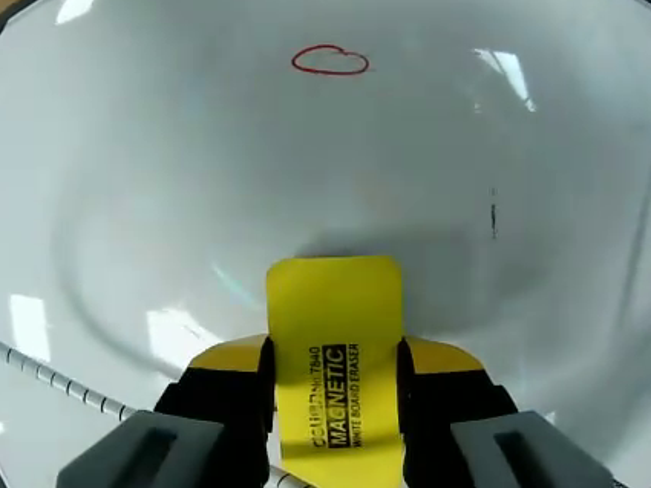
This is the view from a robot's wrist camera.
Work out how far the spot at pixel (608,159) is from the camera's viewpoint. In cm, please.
14.0 cm
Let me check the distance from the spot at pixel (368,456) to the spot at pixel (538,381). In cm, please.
10.2 cm
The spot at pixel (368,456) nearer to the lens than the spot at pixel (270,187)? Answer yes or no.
yes
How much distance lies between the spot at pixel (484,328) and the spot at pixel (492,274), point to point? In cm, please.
2.6 cm
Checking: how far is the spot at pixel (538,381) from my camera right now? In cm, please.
13.5 cm
